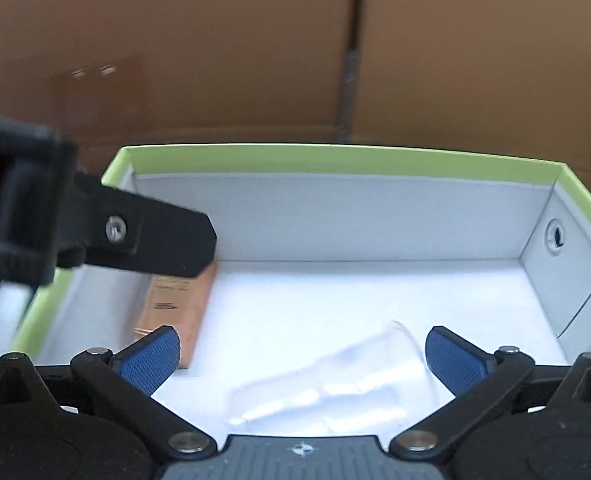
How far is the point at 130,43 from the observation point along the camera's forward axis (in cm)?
29.3

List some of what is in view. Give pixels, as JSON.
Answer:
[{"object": "clear plastic cup", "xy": [333, 393]}, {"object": "copper-coloured carton", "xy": [180, 307]}]

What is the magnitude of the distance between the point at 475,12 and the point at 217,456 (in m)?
0.383

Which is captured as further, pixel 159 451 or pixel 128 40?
pixel 128 40

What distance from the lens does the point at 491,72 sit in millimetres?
328

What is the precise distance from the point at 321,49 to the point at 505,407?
318 millimetres

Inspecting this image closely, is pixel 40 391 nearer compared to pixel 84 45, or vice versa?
pixel 40 391

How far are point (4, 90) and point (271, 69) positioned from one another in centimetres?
28.0

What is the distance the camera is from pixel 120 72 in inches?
12.20

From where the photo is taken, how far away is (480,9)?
28.7 cm

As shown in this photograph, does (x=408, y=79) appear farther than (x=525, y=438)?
Yes

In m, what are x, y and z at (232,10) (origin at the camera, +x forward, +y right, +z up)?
(0.287, -0.054, 0.196)

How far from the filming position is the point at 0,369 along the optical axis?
0.227 feet

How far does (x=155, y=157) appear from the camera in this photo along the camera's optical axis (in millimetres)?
277

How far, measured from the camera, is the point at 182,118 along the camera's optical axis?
0.348 meters

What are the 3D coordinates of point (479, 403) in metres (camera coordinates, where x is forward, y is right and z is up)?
(0.066, 0.036, -0.033)

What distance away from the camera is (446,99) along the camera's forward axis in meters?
0.341

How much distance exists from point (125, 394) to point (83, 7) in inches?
13.54
